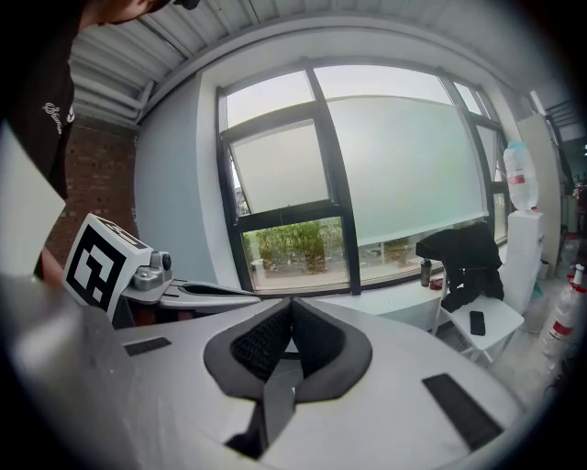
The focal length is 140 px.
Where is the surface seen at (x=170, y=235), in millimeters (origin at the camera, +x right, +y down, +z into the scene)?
(-954, 19, 860)

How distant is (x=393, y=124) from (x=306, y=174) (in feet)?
2.75

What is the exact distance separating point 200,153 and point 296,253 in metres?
1.04

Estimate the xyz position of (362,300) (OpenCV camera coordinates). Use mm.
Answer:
(479, 469, 846)

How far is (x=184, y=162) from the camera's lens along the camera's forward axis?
762 mm

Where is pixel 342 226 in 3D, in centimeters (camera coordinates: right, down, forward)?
(34.5, -4.7, 94.3)

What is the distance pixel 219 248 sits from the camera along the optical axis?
910 millimetres

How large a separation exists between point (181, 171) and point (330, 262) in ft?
4.31

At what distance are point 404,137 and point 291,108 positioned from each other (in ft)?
3.02

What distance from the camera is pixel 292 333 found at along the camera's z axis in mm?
97

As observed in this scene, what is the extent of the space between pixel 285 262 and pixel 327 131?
1053mm

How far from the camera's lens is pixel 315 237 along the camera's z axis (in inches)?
41.39

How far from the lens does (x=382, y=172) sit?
0.87 meters

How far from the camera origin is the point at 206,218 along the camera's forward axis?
2.695 feet

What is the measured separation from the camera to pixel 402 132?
0.78 meters

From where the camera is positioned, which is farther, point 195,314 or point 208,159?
point 208,159

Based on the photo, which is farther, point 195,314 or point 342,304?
point 342,304

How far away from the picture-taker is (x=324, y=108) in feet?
2.68

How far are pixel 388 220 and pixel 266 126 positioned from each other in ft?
3.94

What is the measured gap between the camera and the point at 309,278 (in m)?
1.10

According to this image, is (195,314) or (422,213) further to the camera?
(422,213)
